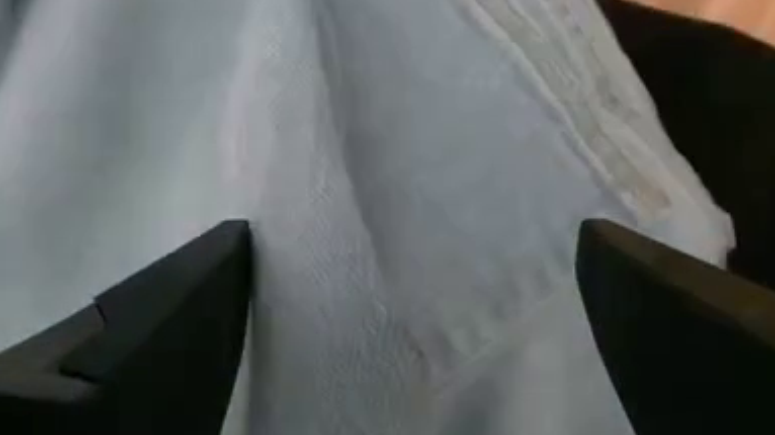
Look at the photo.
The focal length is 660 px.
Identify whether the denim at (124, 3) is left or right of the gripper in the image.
Left.
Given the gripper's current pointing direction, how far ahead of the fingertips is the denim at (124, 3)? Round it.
2 in.
